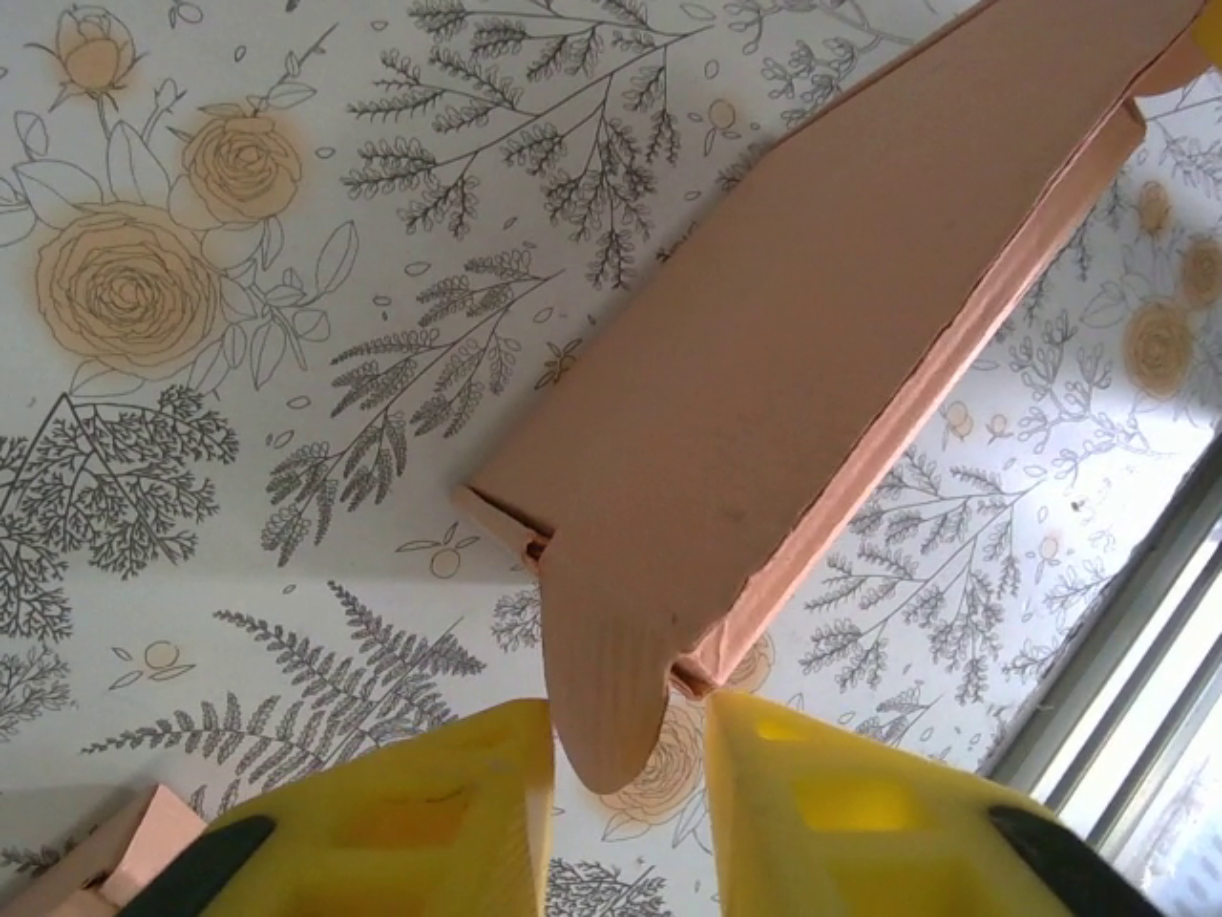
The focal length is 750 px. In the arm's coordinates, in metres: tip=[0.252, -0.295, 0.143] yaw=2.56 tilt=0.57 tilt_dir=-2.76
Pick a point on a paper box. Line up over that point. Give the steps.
Paper box: pixel (673, 491)
Going straight down, the gripper lands at: (610, 711)
Gap right in the image ≈ 0.014 m
Gap up in the image ≈ 0.030 m
Image right, in the arm's axes = (cos(yaw), sin(yaw)) = (cos(2.56), sin(2.56)) = (-0.836, 0.549)
Image up, in the arm's axes = (-sin(yaw), cos(yaw)) = (-0.549, -0.836)
Move = gap right × image right + gap up × image up = 0.014 × (-0.836, 0.549) + 0.030 × (-0.549, -0.836) = (-0.028, -0.017) m
New position = tip + move = (0.252, -0.295) + (-0.028, -0.017) = (0.224, -0.312) m
Length of the move = √((-0.028)² + (-0.017)²) = 0.033 m
Already lined up (within 0.02 m)? 0.033 ≥ 0.02, so no
